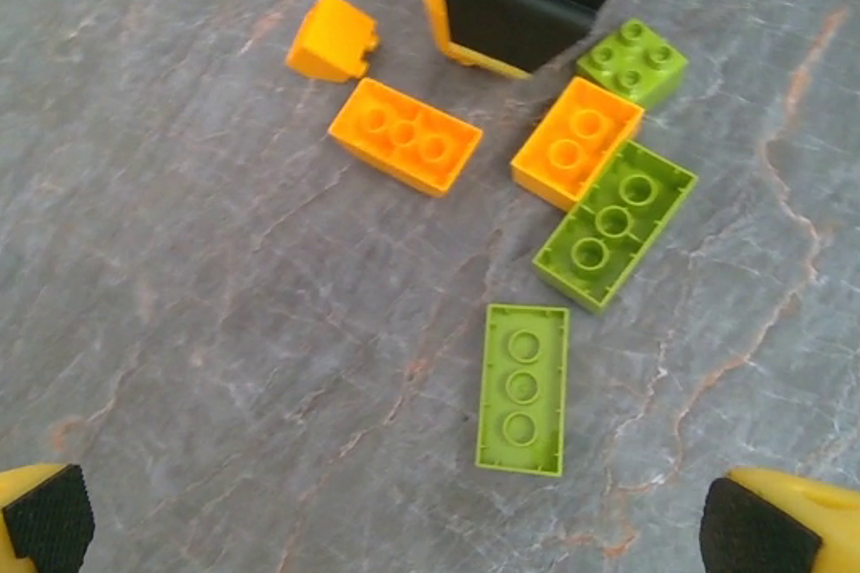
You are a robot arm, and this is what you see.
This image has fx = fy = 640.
With the long green lego seen at (524, 388) and the larger green lego seen at (617, 221) compared, the object at the greater distance from the fingertips is the larger green lego.
Considering the flat orange lego seen at (577, 140) and the small square green lego seen at (633, 61), the object closer to the gripper's fingertips is the flat orange lego.
